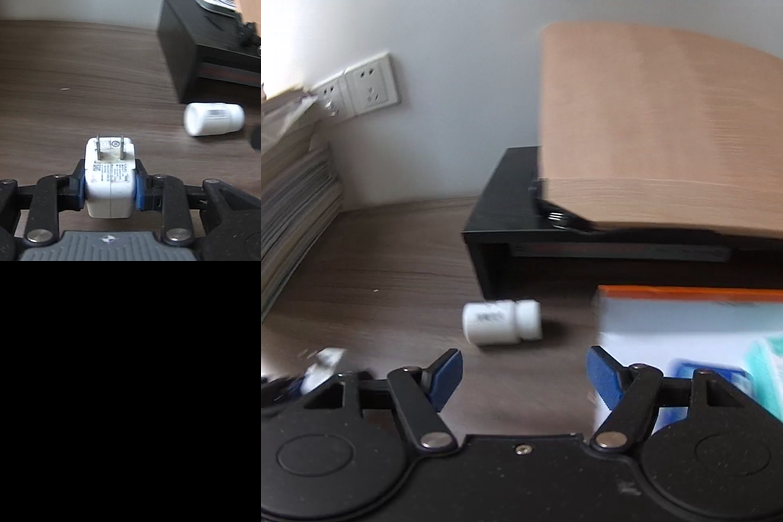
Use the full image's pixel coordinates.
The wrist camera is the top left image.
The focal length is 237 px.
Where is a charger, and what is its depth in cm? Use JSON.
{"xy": [110, 182], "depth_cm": 11.2}
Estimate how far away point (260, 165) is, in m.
0.200
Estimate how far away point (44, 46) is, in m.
0.321
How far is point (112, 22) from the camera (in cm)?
40.9
